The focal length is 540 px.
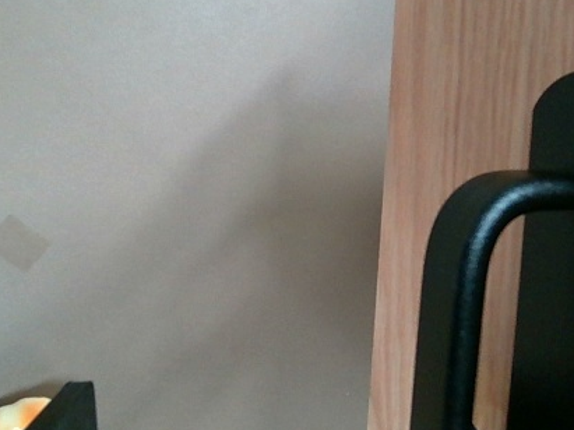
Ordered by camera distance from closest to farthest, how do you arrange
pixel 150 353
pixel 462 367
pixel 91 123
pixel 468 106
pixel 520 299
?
1. pixel 462 367
2. pixel 520 299
3. pixel 468 106
4. pixel 91 123
5. pixel 150 353

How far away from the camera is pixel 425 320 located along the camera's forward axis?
0.365 feet

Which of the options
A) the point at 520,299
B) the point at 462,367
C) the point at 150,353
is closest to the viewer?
the point at 462,367

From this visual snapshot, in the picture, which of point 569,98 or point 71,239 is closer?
point 569,98

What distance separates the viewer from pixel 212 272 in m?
0.36

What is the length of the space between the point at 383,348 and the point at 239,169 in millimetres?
192

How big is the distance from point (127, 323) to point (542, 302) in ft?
0.94

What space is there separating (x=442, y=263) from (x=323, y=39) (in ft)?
0.91

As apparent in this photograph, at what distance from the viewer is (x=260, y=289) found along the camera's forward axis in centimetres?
37.4

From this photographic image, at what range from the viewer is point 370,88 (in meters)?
0.37

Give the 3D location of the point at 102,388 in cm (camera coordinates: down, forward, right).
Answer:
(11.3, 35.8, -12.0)

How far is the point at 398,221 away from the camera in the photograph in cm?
18.2

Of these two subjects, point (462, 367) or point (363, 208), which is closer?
point (462, 367)

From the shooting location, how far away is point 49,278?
0.34m

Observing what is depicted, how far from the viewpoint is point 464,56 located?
14.9cm

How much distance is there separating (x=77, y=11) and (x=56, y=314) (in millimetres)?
184

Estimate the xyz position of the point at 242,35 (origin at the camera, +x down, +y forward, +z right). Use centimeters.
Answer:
(-11.4, 33.9, -2.8)

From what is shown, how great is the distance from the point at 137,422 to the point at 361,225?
0.20 meters

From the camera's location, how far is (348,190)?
378 millimetres

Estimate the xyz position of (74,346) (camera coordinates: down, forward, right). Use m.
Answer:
(0.083, 0.348, -0.135)

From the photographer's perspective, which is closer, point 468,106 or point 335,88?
point 468,106

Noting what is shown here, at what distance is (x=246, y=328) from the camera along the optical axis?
377mm

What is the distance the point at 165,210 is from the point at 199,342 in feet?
0.31
